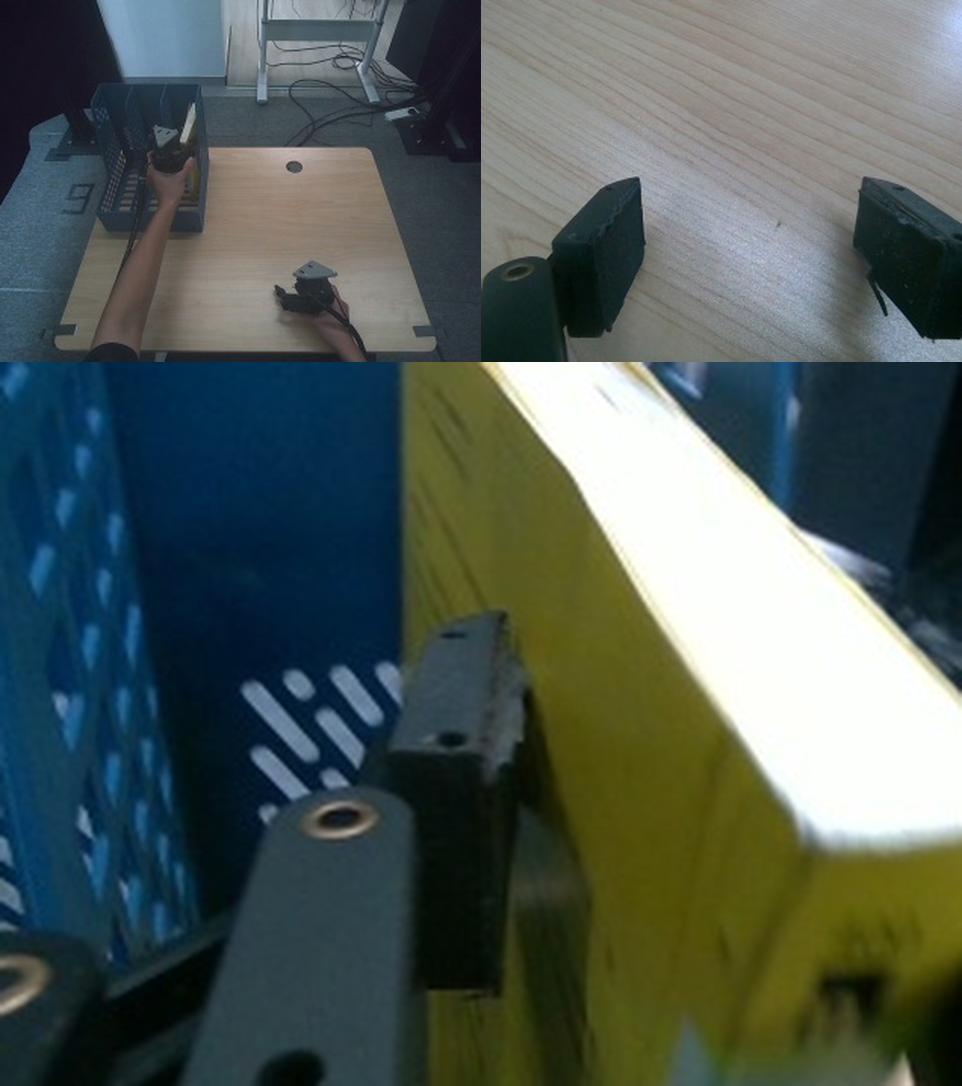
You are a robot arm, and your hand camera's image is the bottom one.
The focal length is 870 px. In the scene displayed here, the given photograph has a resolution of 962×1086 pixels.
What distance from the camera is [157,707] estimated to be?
0.195 metres

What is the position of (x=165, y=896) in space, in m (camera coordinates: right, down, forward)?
(-0.058, 0.032, 0.169)

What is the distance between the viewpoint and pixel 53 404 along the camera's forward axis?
0.121 metres

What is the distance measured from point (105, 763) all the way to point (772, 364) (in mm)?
108

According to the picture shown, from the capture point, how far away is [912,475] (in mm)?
1592

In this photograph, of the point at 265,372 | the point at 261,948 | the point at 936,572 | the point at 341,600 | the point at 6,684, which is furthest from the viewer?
the point at 936,572

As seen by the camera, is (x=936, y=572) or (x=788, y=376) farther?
(x=936, y=572)

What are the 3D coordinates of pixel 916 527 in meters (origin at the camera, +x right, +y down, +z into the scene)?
(0.863, -0.388, 1.625)

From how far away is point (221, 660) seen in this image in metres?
0.206

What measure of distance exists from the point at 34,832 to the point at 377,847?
0.124 ft

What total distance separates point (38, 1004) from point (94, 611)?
87 millimetres

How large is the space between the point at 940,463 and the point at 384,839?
1737mm

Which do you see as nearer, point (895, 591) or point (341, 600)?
point (341, 600)

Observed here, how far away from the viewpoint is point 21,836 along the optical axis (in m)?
0.088

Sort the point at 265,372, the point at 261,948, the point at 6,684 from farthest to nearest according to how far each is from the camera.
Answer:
the point at 265,372
the point at 6,684
the point at 261,948

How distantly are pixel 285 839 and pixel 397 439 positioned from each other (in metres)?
0.133

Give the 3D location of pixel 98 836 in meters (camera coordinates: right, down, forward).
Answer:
(-0.045, 0.013, 0.109)

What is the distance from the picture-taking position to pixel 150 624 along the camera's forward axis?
0.197 metres

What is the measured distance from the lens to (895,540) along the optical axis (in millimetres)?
1688

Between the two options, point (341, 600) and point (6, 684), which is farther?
point (341, 600)

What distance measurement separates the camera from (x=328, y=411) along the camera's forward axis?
0.180 m

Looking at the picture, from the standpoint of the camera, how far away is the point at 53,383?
4.80 inches

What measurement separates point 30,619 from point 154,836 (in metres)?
0.078
